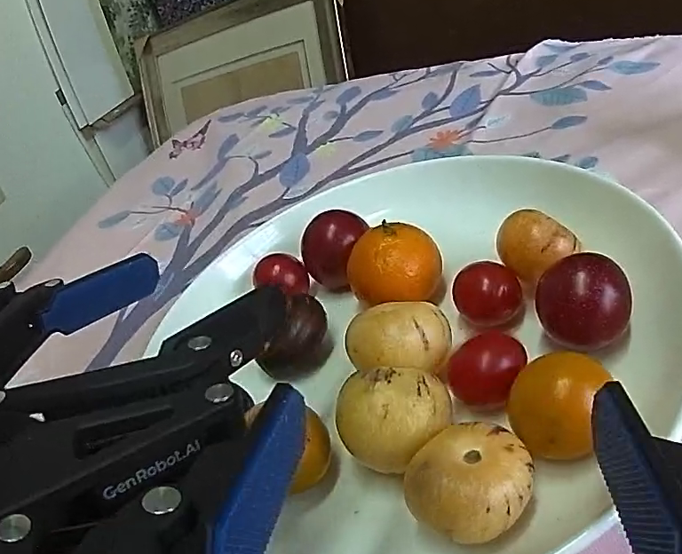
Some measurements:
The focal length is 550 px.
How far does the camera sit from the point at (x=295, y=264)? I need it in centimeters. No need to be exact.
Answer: 29 cm.
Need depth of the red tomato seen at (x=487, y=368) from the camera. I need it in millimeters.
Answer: That's 191 mm.
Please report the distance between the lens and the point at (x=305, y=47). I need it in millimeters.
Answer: It's about 1147 mm away.
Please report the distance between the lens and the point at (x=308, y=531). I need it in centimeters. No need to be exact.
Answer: About 19 cm from the camera.
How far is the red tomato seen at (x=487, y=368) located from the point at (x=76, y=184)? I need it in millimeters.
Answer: About 1429 mm.
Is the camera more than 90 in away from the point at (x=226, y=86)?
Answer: No.
